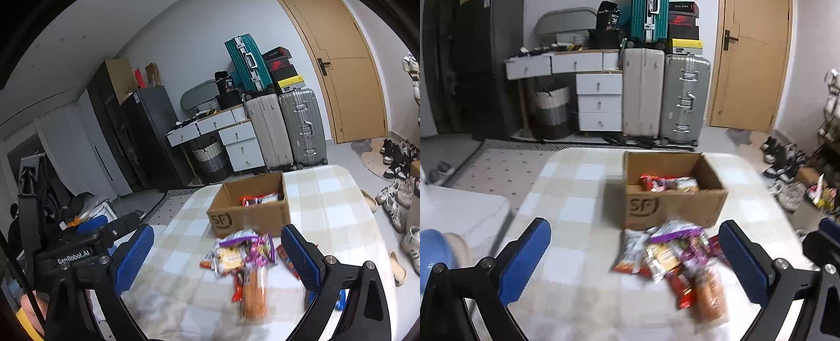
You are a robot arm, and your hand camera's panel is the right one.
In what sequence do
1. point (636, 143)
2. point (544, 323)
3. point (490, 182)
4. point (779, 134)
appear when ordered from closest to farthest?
1. point (544, 323)
2. point (490, 182)
3. point (636, 143)
4. point (779, 134)

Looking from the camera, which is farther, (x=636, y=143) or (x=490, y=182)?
(x=636, y=143)

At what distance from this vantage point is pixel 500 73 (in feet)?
4.88

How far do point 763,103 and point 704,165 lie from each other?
2672mm

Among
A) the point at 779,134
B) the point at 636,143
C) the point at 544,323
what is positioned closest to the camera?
the point at 544,323

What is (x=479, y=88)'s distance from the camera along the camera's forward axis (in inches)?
59.84

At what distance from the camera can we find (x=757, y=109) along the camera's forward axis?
2.39 metres

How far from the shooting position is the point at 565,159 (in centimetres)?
72.3

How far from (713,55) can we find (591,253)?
98.99 inches

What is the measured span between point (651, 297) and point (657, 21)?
1981mm

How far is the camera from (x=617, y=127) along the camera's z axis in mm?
1985

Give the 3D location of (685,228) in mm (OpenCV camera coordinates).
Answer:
(115, 119, 395)

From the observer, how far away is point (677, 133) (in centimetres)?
197.3

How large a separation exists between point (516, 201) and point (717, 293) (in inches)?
53.70

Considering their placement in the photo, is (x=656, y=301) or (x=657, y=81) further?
(x=657, y=81)

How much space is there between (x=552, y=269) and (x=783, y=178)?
203.0cm

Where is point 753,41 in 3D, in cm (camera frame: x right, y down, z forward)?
(159.3, -166.2, 183.9)

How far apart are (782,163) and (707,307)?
2.09 m

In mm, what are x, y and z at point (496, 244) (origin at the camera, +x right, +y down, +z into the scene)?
(-422, 235, 504)

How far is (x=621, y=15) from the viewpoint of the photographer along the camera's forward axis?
1571mm

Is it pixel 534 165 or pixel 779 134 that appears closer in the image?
pixel 534 165

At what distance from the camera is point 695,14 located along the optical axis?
1.46 meters

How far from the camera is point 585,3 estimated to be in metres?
1.49
